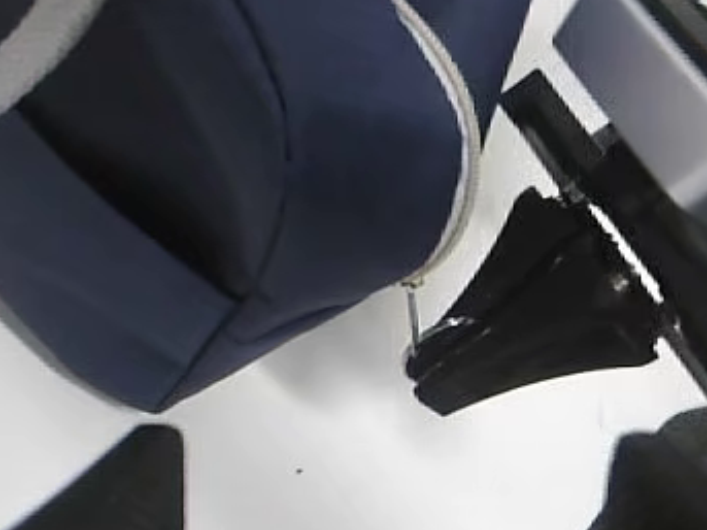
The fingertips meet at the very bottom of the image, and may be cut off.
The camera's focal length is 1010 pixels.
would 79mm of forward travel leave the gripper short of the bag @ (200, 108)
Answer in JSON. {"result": true}
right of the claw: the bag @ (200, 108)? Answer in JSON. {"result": false}
